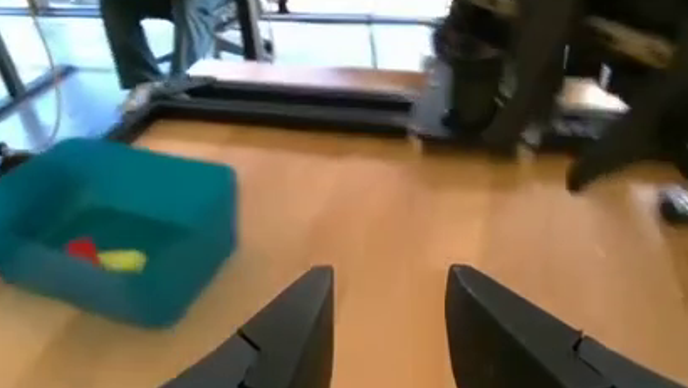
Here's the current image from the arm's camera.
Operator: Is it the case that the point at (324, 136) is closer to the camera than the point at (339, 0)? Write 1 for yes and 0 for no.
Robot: 1
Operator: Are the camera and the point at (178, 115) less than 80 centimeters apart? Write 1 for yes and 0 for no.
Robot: 1
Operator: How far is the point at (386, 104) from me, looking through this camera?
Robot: 61.7 centimeters.
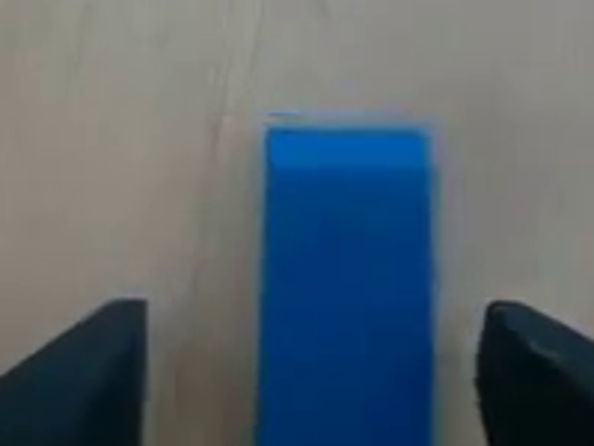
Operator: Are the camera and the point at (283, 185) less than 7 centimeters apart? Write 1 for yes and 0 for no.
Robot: 0
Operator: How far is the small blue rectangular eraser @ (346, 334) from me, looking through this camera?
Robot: 10.9 centimeters.
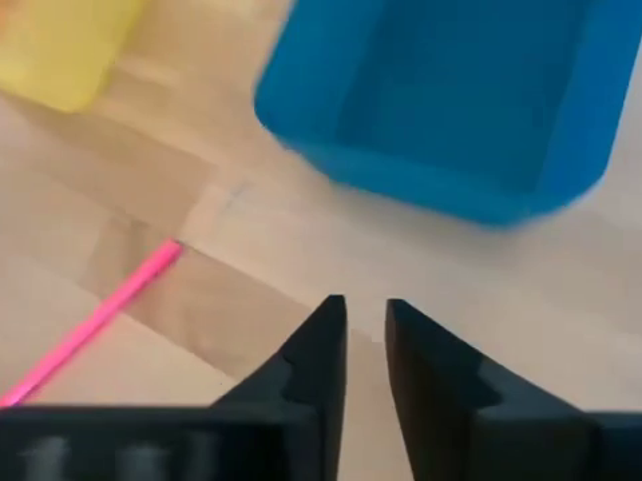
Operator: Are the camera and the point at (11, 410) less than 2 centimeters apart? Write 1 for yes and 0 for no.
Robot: 0
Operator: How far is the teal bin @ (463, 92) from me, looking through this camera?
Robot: 21.7 centimeters.
